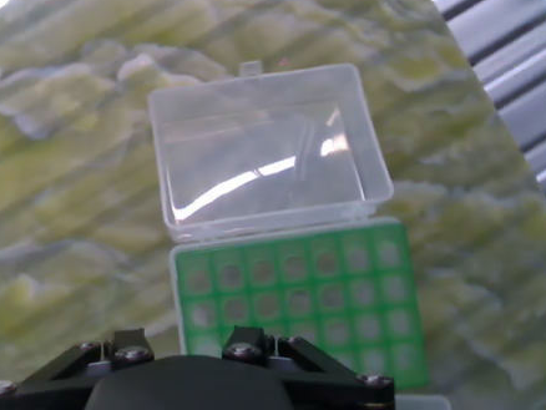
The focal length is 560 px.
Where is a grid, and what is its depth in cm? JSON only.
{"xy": [320, 287], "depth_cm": 29.1}
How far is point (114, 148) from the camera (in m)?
0.424
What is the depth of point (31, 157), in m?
0.422
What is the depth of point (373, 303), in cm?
29.0
